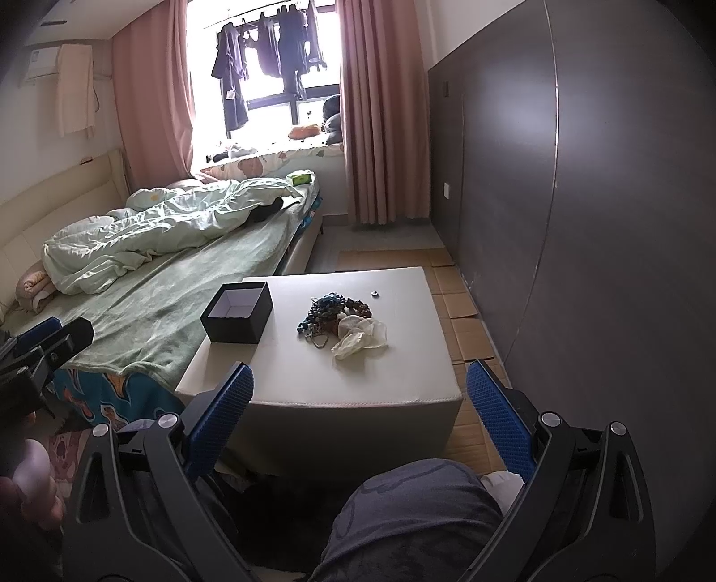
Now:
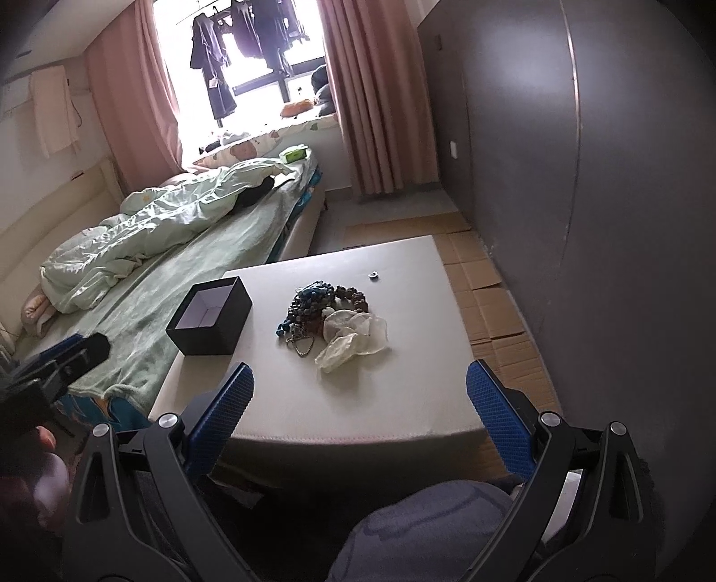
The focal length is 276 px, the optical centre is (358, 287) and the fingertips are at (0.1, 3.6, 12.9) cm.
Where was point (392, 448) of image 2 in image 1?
[389, 413]
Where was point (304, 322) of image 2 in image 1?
[320, 322]
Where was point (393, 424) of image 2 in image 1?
[391, 395]
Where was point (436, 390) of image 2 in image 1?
[423, 374]
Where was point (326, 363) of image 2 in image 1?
[340, 352]
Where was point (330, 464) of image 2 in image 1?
[338, 433]
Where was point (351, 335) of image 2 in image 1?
[360, 333]
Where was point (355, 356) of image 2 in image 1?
[362, 349]
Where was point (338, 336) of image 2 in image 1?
[351, 333]
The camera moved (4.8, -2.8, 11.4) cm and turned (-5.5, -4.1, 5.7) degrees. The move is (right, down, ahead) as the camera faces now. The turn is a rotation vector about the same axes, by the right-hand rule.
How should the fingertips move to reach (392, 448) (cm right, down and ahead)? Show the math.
Same point in image 1: (389, 413)
Lens distortion: too large to triangulate
Estimated depth ≈ 23.6 cm
Right of the camera ≈ 3.4 cm
Down from the camera ≈ 15.9 cm
Offset = (right, down, depth) - fingertips = (3.4, 15.9, 23.6) - (0.1, 3.6, 12.9) = (3.3, 12.3, 10.7) cm
If I closed now, would that point be between the fingertips? no
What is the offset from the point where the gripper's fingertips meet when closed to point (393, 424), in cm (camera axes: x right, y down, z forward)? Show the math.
Same point in image 1: (391, 395)
Lens distortion: too large to triangulate
Estimated depth ≈ 24.2 cm
Right of the camera ≈ 3.4 cm
Down from the camera ≈ 13.3 cm
Offset = (right, down, depth) - fingertips = (3.4, 13.3, 24.2) - (0.1, 3.6, 12.9) = (3.3, 9.7, 11.3) cm
If I closed now, would that point be between the fingertips? no
